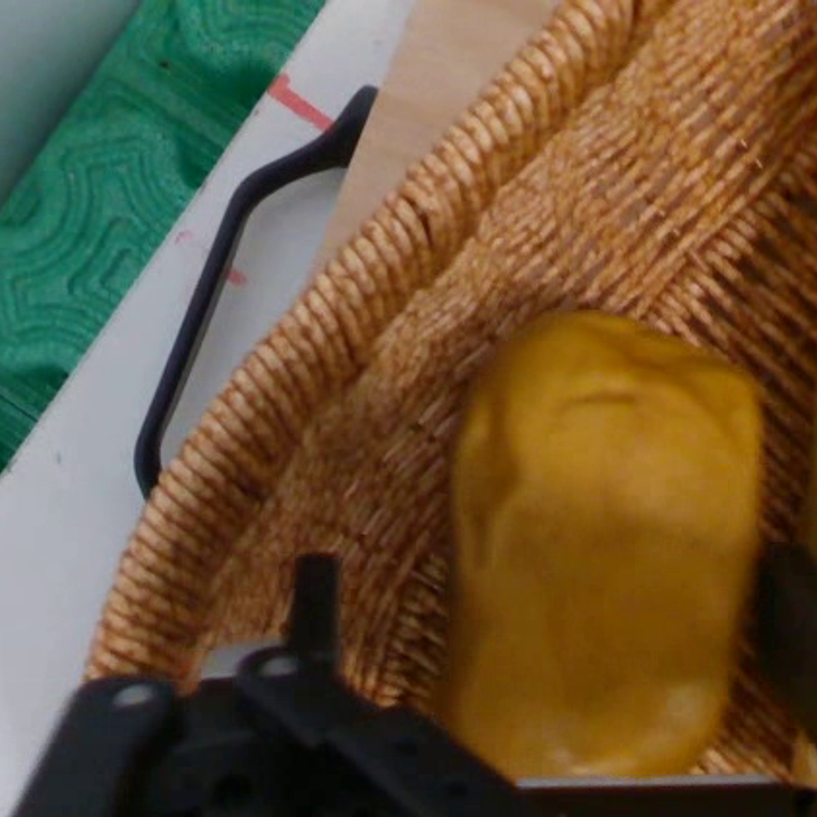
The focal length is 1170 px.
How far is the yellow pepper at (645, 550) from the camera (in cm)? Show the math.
Actual span: about 4.8 cm
Endpoints: (453, 538), (756, 557)
Span in the image = sqrt((756 - 453)^2 + (557 - 538)^2) = 304 px
Distance = focal length * actual span / span in the image = 1170 * 4.8 / 304 = 18.5 cm
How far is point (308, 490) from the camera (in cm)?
21.6
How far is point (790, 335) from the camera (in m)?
0.234
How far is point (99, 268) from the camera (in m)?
0.475
